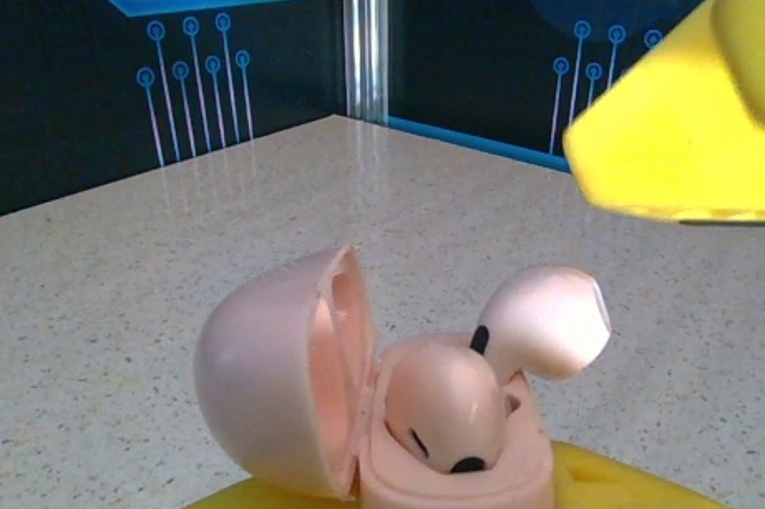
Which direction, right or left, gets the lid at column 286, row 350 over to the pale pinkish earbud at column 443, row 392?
right
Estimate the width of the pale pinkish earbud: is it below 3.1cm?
yes
